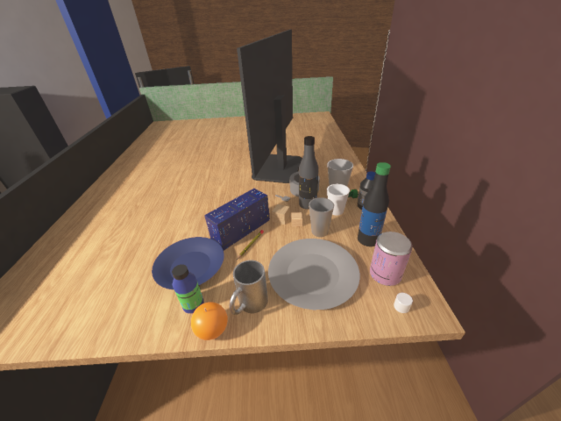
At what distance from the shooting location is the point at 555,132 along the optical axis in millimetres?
636

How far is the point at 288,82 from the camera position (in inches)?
43.33

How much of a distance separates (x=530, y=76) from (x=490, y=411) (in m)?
1.03

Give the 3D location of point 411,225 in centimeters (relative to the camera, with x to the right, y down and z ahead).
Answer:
(65.5, 7.7, 135.0)

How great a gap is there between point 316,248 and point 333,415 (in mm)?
708

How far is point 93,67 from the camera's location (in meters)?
1.46

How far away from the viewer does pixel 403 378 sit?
107.8 cm

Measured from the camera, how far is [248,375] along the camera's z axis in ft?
3.64

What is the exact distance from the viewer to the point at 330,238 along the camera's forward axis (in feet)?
2.52

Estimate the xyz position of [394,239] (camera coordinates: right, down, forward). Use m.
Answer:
(0.254, 0.063, 0.599)

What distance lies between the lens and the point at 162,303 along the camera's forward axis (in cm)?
62.1

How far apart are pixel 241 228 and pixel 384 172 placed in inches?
15.80

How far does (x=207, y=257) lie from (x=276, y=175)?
1.481ft

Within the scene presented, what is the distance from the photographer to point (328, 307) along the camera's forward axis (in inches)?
22.68

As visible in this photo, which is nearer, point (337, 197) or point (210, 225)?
point (210, 225)

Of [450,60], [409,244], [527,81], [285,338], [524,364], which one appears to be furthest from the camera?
[450,60]

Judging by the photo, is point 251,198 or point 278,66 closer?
point 251,198

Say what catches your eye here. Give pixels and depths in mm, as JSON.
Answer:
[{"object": "cup", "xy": [339, 174], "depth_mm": 888}, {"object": "plate", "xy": [314, 274], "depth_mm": 664}, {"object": "box", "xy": [237, 217], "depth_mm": 735}, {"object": "can", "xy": [390, 258], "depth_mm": 577}]
